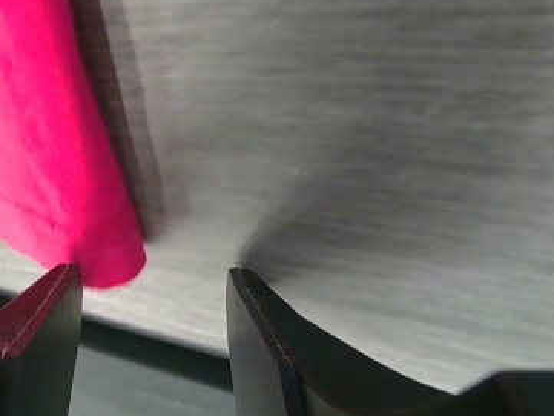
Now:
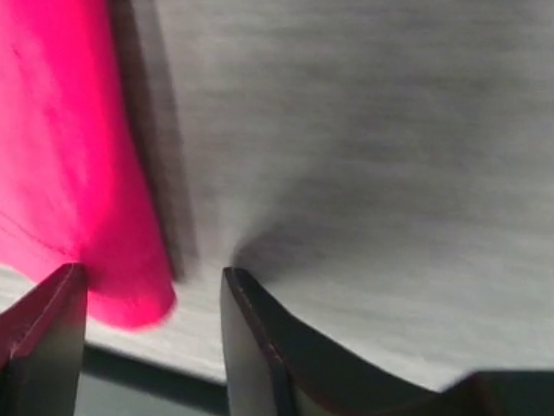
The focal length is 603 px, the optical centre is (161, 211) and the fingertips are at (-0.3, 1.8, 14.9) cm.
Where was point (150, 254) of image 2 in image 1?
[117, 212]
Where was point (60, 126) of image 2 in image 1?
[17, 77]
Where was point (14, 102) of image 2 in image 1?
out of view
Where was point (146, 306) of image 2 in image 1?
[116, 267]
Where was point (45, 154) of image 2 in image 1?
[5, 107]
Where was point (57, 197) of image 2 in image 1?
[20, 152]
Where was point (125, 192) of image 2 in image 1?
[88, 148]
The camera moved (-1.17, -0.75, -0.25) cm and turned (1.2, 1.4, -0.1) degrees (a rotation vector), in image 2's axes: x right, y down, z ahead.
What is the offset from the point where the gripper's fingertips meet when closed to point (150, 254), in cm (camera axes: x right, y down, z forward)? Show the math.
Same point in image 1: (117, 212)
Lens distortion: small
With the camera's turn undone = (117, 212) rotated by (-1.2, -1.4, 0.1) degrees = (102, 225)
Parallax in x = 102 - 150 = -48 px
Pixels from centre = 102 - 161 = -59 px
Depth = (focal length · move right - pixels from centre · move ahead) / parallax = (603 · (-1.17) - (-59) · (-0.25)) / (-48) = (-705.51 - 14.75) / (-48) = -720.26 / (-48) = 15.0 cm
Right of the camera = (x - centre x) · depth / focal length = (150 - 161) · 15.0 / 603 = -0.3 cm
Down from the camera = (y - centre y) · depth / focal length = (254 - 211) · 15.0 / 603 = 1.1 cm
From the fingertips = (right, down, depth) - fingertips = (-0.3, 1.1, 15.0) - (-0.3, 1.8, 14.9) = (0.0, -0.7, 0.1) cm
If I closed now, would that point be between the fingertips? maybe
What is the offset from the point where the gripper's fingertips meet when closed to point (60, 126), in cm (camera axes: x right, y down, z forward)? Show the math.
Same point in image 1: (17, 77)
Lens distortion: small
With the camera's turn undone = (17, 77) rotated by (-1.2, -1.4, 0.1) degrees = (2, 89)
Parallax in x = 2 - 60 = -58 px
Pixels from centre = 2 - 161 = -159 px
Depth = (focal length · move right - pixels from centre · move ahead) / parallax = (603 · (-1.17) - (-159) · (-0.25)) / (-58) = (-705.51 - 39.75) / (-58) = -745.26 / (-58) = 12.8 cm
Right of the camera = (x - centre x) · depth / focal length = (60 - 161) · 12.8 / 603 = -2.1 cm
Down from the camera = (y - centre y) · depth / focal length = (126 - 211) · 12.8 / 603 = -1.8 cm
From the fingertips = (right, down, depth) - fingertips = (-2.1, -1.8, 12.8) - (-0.3, 1.8, 14.9) = (-1.8, -3.6, -2.1) cm
If I closed now, would that point be between the fingertips? no
